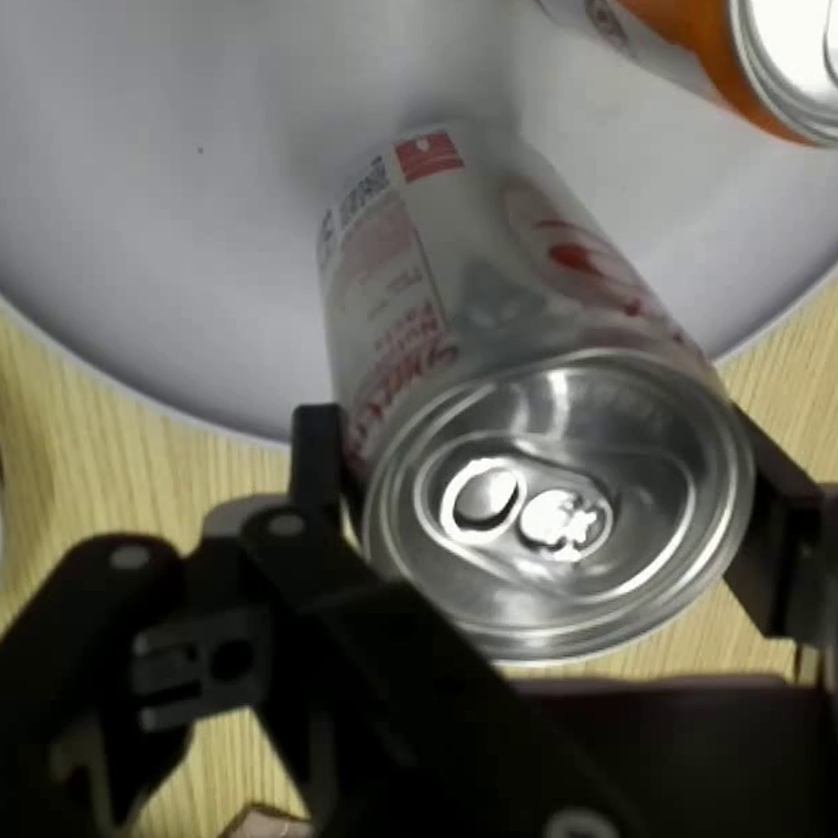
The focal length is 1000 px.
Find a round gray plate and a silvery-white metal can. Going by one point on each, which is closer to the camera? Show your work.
Round gray plate: at (133, 42), depth ≈ 22.8 cm
Silvery-white metal can: at (550, 459), depth ≈ 13.9 cm
Compare the depths: 13.9 < 22.8
Closer to the camera: silvery-white metal can
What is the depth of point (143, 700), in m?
0.11
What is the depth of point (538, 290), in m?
0.14
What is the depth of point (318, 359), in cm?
26.7
